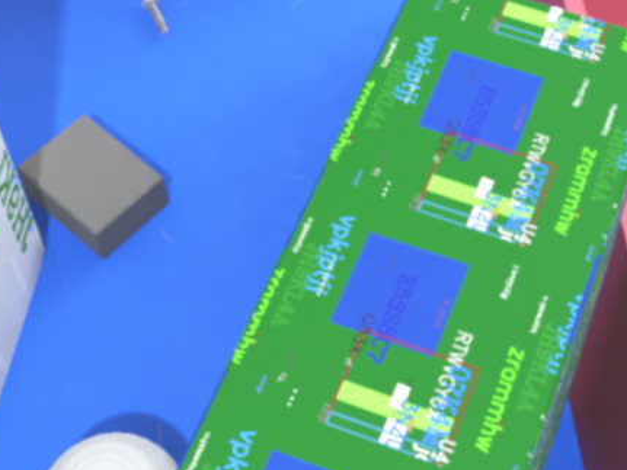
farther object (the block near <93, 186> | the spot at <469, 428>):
the block near <93, 186>
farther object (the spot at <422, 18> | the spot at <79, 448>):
the spot at <79, 448>
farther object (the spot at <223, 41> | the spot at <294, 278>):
the spot at <223, 41>
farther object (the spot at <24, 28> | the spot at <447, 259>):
the spot at <24, 28>
